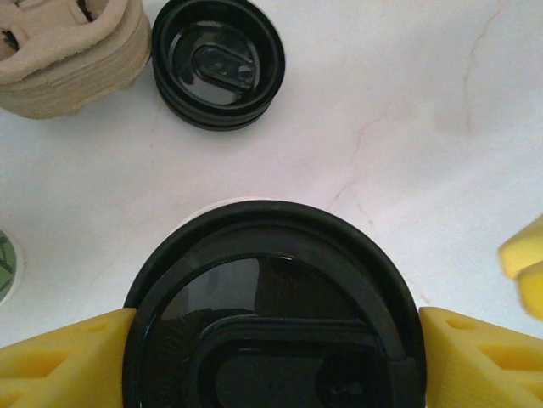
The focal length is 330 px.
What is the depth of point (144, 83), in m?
0.258
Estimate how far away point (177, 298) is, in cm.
8.2
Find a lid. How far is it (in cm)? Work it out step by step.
Location: (217, 48)
Endpoints: (153, 65), (284, 65)
Apparent span = 284 - 153 = 131 px
Actual span ≈ 8.9 cm
Depth = focal length × actual span / apparent span = 330 × 8.9 / 131 = 22.4 cm
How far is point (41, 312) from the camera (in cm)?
22.2
